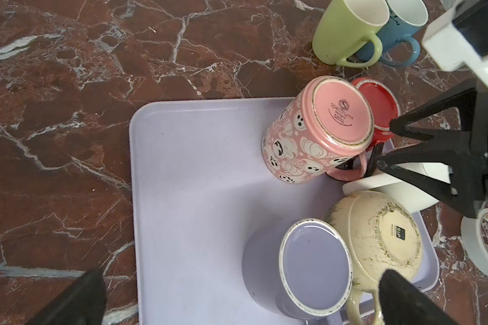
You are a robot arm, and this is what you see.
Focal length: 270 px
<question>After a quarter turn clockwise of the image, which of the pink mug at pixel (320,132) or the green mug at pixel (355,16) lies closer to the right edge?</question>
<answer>the green mug</answer>
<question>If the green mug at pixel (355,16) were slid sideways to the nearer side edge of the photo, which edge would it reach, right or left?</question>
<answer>right</answer>
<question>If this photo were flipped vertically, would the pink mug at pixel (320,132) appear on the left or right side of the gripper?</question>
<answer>right</answer>
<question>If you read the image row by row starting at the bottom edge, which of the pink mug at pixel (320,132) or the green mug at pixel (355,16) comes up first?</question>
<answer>the pink mug</answer>
